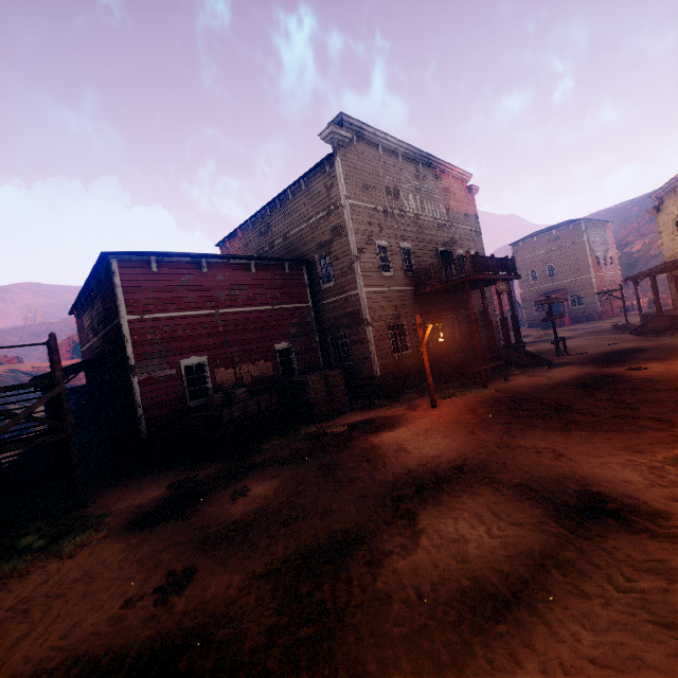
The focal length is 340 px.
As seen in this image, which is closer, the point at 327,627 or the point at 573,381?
the point at 327,627

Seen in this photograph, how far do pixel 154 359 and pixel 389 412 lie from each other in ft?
27.9

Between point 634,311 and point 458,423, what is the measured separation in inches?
1687

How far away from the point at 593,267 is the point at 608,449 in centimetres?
3911

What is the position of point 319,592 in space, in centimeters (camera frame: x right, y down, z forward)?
(-24, 309, 412)

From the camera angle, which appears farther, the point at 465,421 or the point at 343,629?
the point at 465,421

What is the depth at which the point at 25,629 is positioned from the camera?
446 cm

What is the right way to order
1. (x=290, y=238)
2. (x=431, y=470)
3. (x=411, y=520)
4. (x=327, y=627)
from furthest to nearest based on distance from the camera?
(x=290, y=238), (x=431, y=470), (x=411, y=520), (x=327, y=627)

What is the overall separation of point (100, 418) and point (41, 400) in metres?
9.02

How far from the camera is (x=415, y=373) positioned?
55.6 ft

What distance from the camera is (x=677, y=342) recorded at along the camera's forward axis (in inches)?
632

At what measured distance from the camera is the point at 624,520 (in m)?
4.42

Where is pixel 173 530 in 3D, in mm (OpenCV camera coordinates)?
(-3183, 3671, 6508)

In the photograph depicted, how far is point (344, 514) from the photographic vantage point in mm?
5922

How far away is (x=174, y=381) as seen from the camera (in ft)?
38.9

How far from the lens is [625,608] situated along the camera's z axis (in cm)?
319

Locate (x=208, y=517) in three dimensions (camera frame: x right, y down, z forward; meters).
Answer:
(-2.61, 3.56, 6.76)

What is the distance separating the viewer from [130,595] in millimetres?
4746

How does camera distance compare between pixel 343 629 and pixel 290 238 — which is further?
pixel 290 238

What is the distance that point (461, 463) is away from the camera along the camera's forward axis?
23.3 ft

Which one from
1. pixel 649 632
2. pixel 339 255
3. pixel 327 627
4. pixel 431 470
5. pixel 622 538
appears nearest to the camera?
pixel 649 632

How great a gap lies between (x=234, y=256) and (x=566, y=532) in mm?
13220

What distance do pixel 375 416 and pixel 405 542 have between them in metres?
7.78
